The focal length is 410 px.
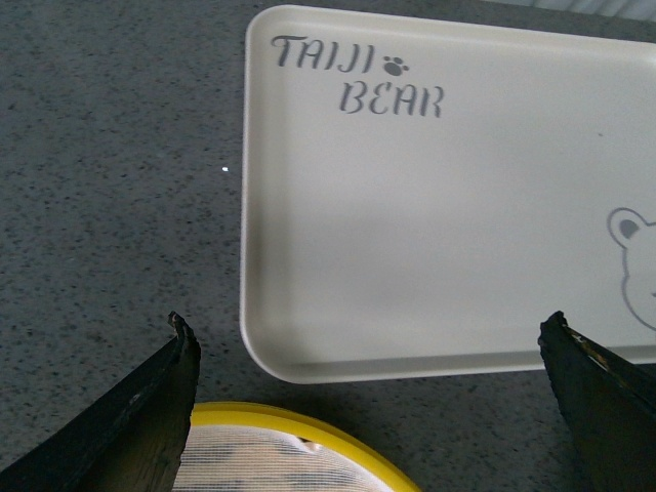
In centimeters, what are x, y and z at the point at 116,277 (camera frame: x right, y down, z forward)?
(-11.1, 1.3, 21.4)

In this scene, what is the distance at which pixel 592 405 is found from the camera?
80mm

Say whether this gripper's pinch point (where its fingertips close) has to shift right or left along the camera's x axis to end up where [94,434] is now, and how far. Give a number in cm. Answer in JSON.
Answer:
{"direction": "left", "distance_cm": 4.7}

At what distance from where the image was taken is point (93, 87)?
0.865 feet

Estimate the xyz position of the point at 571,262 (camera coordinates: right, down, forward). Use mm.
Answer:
(165, 7, 274)

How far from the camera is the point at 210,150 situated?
0.835ft

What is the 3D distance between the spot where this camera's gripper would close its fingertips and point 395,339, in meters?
0.128

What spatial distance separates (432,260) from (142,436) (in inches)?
8.00

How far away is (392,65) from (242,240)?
0.190m

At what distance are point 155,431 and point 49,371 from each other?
15.5cm

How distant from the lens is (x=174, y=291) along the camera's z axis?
0.707 feet

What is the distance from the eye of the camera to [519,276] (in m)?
0.260

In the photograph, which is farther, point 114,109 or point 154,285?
point 114,109

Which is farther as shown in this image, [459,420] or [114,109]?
[114,109]

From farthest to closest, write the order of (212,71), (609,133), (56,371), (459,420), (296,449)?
1. (609,133)
2. (212,71)
3. (459,420)
4. (56,371)
5. (296,449)

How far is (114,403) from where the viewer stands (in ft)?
0.239

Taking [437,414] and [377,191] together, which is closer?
[437,414]

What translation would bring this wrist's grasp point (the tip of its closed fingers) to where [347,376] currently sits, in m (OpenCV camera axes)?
(0.001, 0.041, 0.103)

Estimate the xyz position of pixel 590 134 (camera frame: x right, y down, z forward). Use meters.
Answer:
(0.214, -0.095, 0.330)

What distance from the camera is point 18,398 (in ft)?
0.616

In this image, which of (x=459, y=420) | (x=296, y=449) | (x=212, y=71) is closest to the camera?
(x=296, y=449)

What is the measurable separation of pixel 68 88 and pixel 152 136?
66 millimetres

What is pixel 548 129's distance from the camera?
32.3cm

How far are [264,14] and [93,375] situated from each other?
268mm

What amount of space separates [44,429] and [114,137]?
0.165 metres

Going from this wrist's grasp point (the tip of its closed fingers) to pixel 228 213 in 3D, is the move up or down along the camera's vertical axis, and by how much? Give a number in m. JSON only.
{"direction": "up", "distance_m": 0.044}

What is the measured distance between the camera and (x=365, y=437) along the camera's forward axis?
20.2 cm
